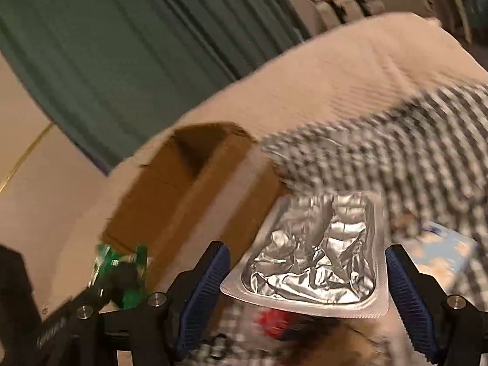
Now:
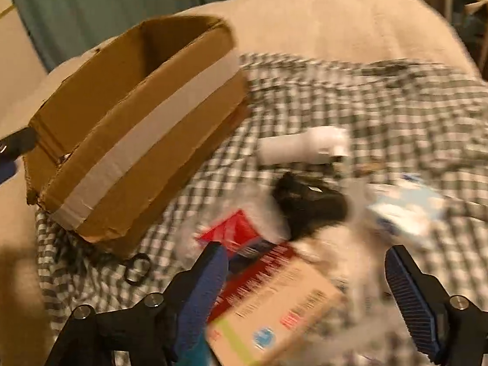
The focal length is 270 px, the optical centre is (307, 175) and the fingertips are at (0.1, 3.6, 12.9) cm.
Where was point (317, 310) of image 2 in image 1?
out of view
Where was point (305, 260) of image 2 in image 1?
[348, 326]
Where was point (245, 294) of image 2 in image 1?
[299, 360]
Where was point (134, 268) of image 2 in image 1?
[216, 345]
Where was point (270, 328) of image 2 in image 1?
out of view
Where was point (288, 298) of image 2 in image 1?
[333, 358]
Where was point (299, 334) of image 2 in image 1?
out of view
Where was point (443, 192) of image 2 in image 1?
[475, 229]
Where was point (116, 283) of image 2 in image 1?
[204, 359]
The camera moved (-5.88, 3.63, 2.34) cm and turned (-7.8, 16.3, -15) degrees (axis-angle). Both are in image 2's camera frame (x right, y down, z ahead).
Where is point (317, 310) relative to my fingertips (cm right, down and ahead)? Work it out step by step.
Match in image 1: out of view, so can't triangulate
Depth by eye ≈ 17.2 cm
Right of the camera ≈ 0.7 cm
Down from the camera ≈ 9.4 cm
From the fingertips = (right, down, depth) − fingertips = (0.7, 9.4, 17.2) − (0.1, 3.6, 12.9) = (0.6, 5.8, 4.3) cm
Would closing now pinch that exact spot? no
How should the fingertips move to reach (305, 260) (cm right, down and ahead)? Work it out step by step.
Match in image 1: (348, 326)
Lens distortion: noticeable, but triangulation still works here
Corrected for the turn = (348, 326) rotated by (7.8, -16.3, 15) degrees = (237, 278)
Disparity in x = 237 − 305 = -68 px
Pixels from centre = 237 − 307 = -70 px
Depth = (focal length × move right − pixels from centre × move ahead) ÷ disparity = (270 × (-5.88) − (-70) × 2.34) ÷ (-68) = (-1587.6 − (-163.8)) ÷ (-68) = -1423.8 ÷ (-68) = 20.9 cm
Right of the camera ≈ -0.1 cm
Down from the camera ≈ 6.8 cm
From the fingertips = (right, down, depth) − fingertips = (-0.1, 6.8, 20.9) − (0.1, 3.6, 12.9) = (-0.2, 3.2, 8.0) cm
Would closing now pinch that exact spot? no
